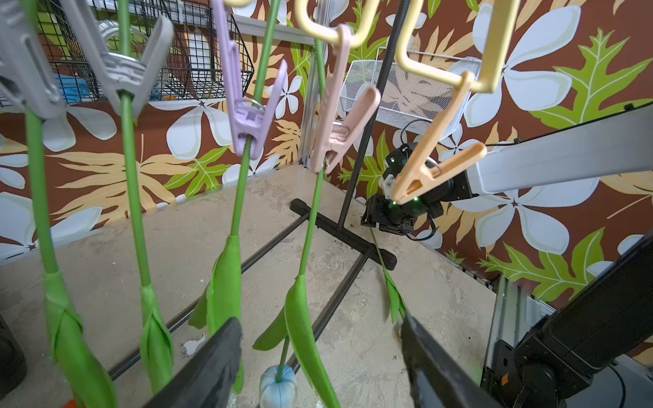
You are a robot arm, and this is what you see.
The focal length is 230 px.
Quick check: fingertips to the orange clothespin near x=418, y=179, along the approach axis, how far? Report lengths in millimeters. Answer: It's 78 millimeters.
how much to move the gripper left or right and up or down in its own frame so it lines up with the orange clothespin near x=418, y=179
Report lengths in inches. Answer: Shift 2.4 inches to the right and 1.2 inches up.
